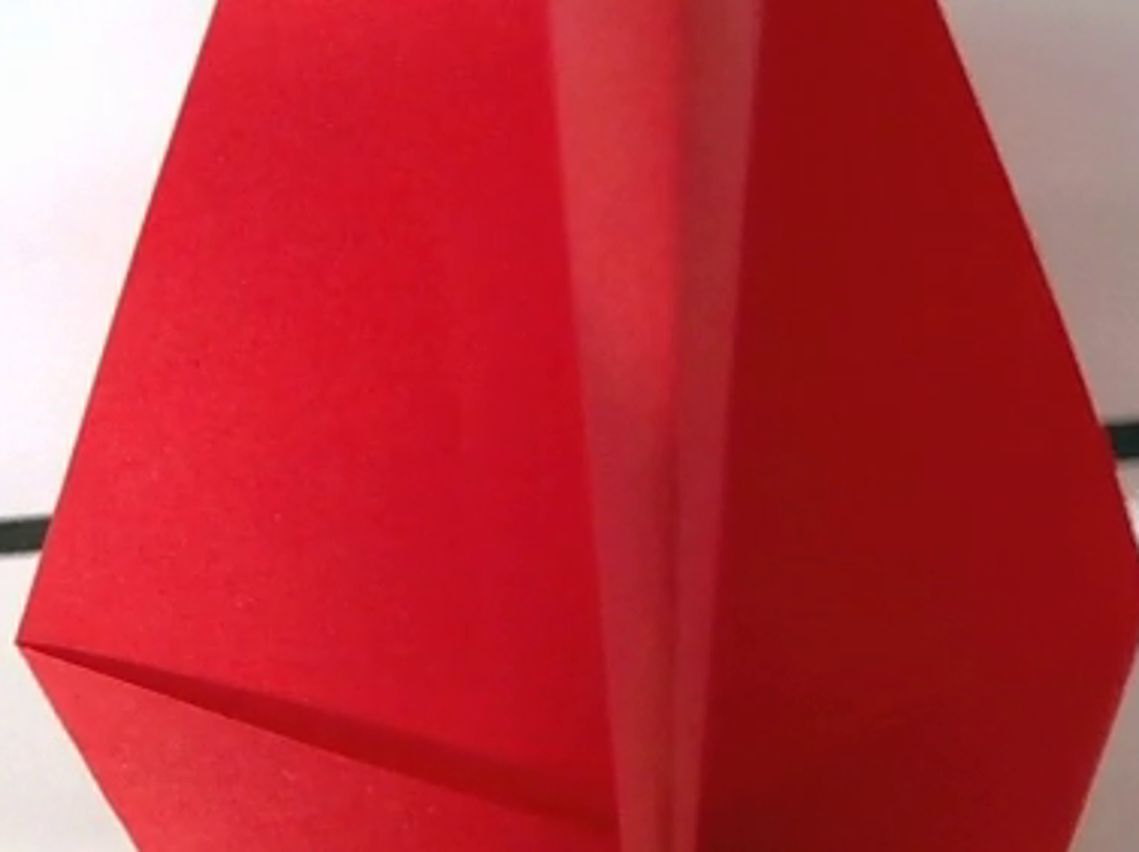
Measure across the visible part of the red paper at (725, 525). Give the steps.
Physical size ≈ 8.4 cm
Opposite edges: (115, 326), (1129, 658)
Size in the image = √((1129 - 115)² + (658 - 326)²) = 1067 px
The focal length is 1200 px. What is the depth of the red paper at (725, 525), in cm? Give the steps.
Distance from the camera = focal length · physical size / size in the image = 1200 · 8.4 / 1067 = 9.4 cm
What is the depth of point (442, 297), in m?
0.09
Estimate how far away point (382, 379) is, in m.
0.09
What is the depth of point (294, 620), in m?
0.09
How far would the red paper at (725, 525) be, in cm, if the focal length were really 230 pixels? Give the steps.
Distance from the camera = focal length · physical size / size in the image = 230 · 8.4 / 1067 = 1.8 cm
